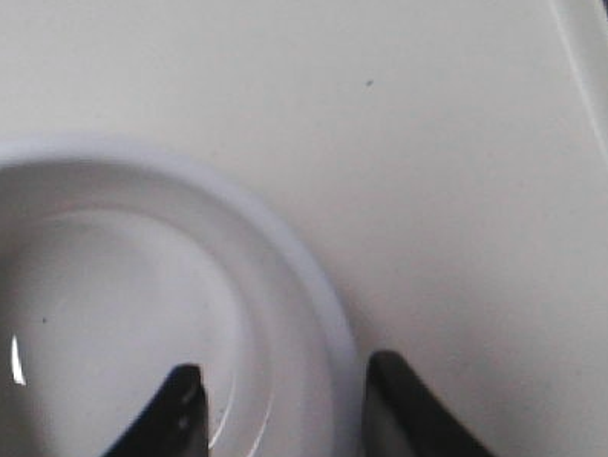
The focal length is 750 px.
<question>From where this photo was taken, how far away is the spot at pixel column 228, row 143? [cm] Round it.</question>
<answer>roughly 21 centimeters</answer>
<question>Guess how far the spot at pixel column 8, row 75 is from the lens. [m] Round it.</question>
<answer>roughly 0.20 meters</answer>
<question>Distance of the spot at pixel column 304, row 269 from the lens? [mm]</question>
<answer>roughly 130 millimeters</answer>
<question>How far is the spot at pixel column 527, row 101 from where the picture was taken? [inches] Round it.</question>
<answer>roughly 9 inches</answer>
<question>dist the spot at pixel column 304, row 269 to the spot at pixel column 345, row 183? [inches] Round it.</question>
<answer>roughly 4 inches</answer>
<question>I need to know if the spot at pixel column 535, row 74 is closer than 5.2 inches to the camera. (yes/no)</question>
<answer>no</answer>
